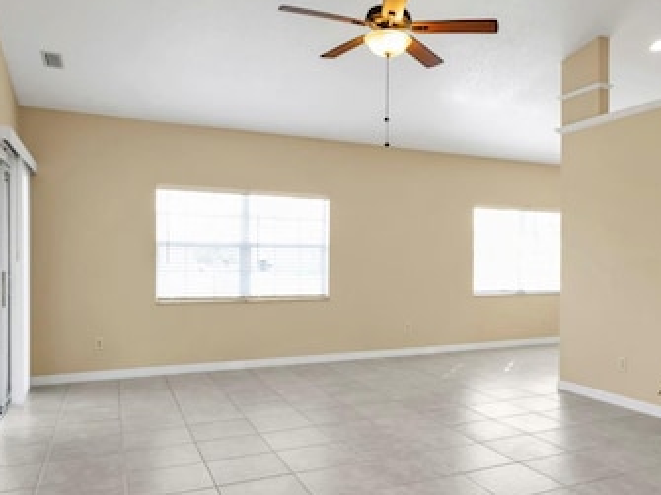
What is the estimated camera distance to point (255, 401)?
17.0 ft

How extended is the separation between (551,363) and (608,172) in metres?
2.94

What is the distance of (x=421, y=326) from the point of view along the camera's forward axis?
7.67 m

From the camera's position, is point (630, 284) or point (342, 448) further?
point (630, 284)

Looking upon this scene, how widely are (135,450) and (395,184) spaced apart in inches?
192

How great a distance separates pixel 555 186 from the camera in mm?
8640

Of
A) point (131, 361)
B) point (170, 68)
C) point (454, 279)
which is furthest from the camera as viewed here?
point (454, 279)

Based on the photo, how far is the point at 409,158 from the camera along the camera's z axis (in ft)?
25.4

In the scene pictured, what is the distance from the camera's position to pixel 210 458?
145 inches

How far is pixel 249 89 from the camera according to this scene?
18.8 ft

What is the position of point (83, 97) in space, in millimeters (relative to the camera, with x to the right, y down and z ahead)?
(-2359, -1451, 5929)

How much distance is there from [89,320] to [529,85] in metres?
5.23

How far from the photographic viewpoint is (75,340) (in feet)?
20.5

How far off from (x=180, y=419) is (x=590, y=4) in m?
4.57

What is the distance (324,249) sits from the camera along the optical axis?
7317mm

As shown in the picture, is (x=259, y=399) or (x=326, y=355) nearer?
(x=259, y=399)

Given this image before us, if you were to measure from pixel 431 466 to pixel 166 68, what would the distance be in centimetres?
407

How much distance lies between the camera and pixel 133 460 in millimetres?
3696

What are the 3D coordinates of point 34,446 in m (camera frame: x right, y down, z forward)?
(-1.97, 1.36, 4.04)

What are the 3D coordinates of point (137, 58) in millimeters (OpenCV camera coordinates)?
(-1602, -1601, 5116)

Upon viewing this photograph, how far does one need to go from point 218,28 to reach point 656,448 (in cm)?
448

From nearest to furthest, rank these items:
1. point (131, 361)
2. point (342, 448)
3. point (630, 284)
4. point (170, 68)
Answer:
point (342, 448) → point (630, 284) → point (170, 68) → point (131, 361)

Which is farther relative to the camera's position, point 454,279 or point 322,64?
point 454,279
